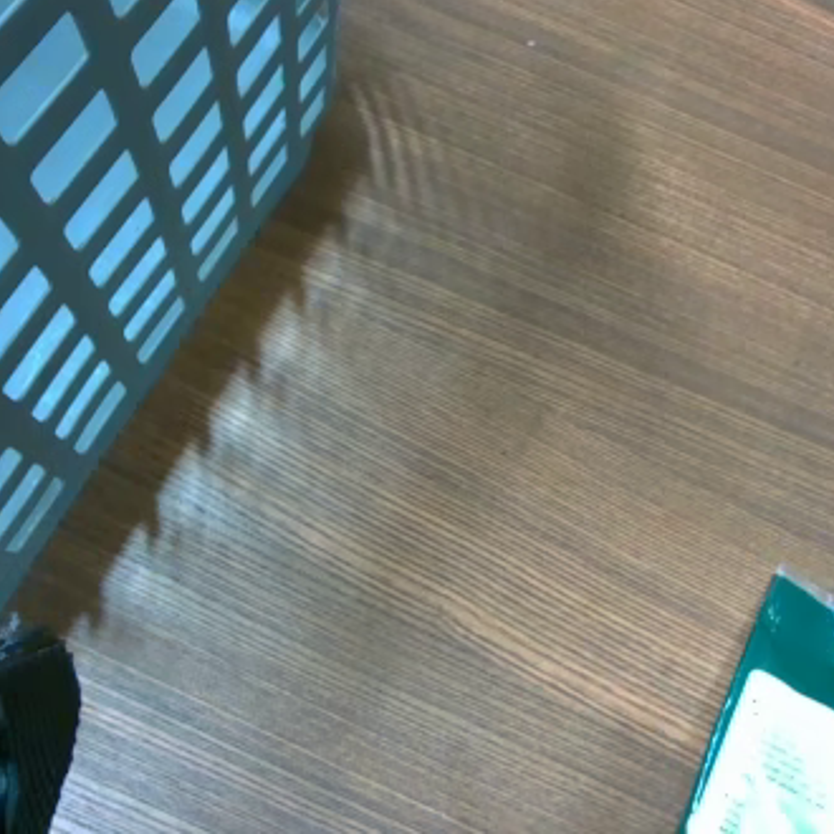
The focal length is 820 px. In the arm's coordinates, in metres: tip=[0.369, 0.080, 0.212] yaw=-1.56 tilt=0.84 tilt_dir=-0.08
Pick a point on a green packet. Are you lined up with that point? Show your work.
Green packet: pixel (815, 767)
Where the gripper would land if lowered straight down: (434, 692)
Offset right in the image ≈ 0.141 m
Offset up in the image ≈ -0.025 m
Image right, in the arm's axes = (cos(yaw), sin(yaw)) = (cos(-1.56), sin(-1.56)) = (0.011, -1.000)
Image up, in the arm's axes = (-sin(yaw), cos(yaw)) = (1.000, 0.011)
Move = offset right * image right + offset up * image up = 0.141 * (0.011, -1.000) + (-0.025) * (1.000, 0.011) = (-0.023, -0.141) m
New position = tip + move = (0.369, 0.080) + (-0.023, -0.141) = (0.346, -0.061) m
Distance to move = sqrt((-0.023)^2 + (-0.141)^2) = 0.143 m
Lined up (within 0.02 m)? 0.143 >= 0.02, so no
